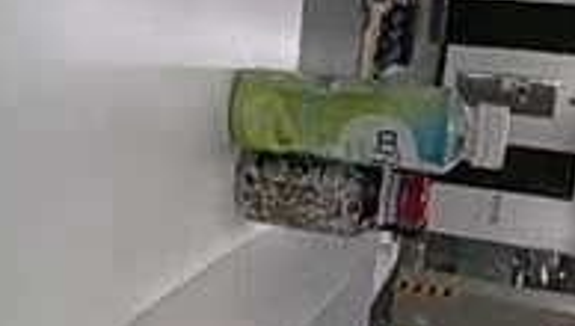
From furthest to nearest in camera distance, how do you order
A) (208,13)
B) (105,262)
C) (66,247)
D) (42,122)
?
(208,13) → (105,262) → (66,247) → (42,122)

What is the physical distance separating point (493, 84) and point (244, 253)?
8.467 metres

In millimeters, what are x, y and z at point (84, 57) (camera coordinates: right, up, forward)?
(-86, 45, 276)

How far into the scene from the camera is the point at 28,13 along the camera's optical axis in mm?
240

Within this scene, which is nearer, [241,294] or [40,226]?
[40,226]

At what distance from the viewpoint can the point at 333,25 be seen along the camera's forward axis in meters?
3.930

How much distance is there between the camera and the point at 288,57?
1.793 feet

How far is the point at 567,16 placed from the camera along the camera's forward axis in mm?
7808

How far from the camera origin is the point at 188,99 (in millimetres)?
375

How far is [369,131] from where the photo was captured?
40.3 cm

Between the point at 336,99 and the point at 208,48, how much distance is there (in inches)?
3.38

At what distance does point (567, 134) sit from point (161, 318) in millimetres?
8603

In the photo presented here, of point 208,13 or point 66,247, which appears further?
point 208,13

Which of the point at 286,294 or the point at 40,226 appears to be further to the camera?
the point at 286,294

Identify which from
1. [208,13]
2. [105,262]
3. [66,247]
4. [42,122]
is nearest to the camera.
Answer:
[42,122]

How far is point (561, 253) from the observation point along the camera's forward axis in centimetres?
831.3

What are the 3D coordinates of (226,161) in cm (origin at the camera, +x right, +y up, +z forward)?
(-4.1, 0.1, 44.7)

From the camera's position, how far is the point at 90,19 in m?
0.277

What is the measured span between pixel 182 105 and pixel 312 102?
88 millimetres

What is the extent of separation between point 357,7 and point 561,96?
4779 mm

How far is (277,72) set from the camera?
0.434 meters

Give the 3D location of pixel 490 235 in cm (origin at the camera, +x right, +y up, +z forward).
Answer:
(277.1, -98.9, 864.7)

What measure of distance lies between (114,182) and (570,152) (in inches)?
341.57
